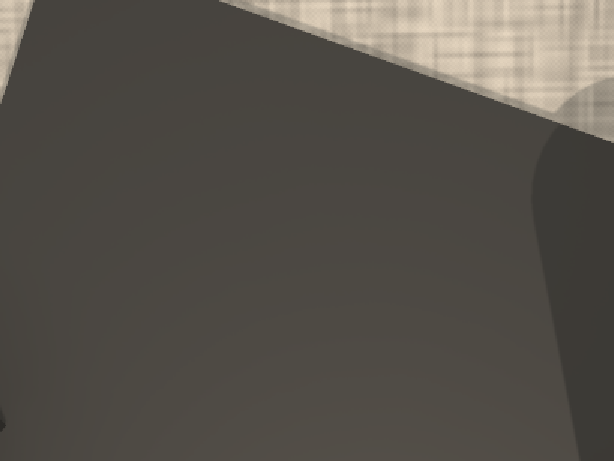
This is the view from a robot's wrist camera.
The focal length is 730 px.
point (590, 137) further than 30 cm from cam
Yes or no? No
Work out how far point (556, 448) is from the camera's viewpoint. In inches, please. 8.8 in
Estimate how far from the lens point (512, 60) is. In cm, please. 21.6 cm
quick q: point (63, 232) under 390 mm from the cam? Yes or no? Yes
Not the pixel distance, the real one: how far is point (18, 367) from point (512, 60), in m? 0.167 m
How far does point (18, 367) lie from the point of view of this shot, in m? 0.207 m
